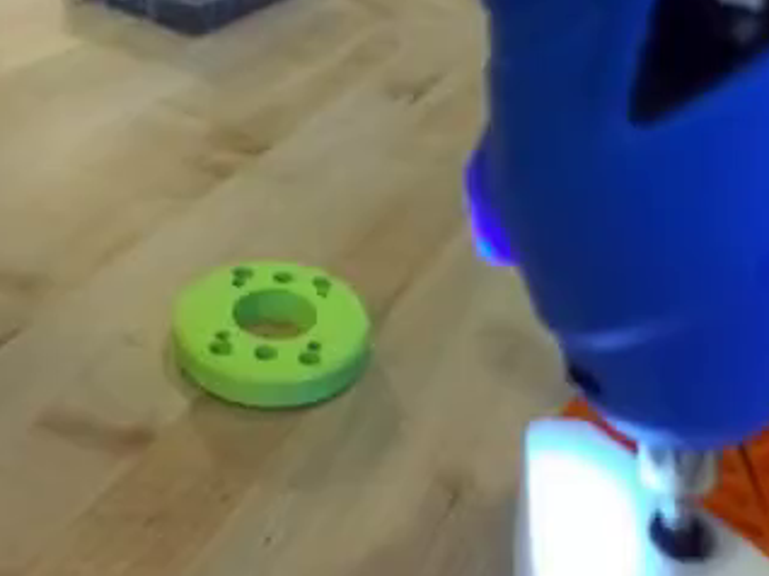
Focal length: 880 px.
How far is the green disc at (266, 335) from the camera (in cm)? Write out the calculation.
Actual size ≈ 8.4 cm
Opposite edges: (175, 335), (368, 335)
Size in the image = 368 - 175 = 193 px
Distance from the camera = focal length · actual size / size in the image = 880 · 8.4 / 193 = 38.3 cm
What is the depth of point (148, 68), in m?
0.625
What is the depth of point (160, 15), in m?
0.684
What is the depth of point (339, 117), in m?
0.619
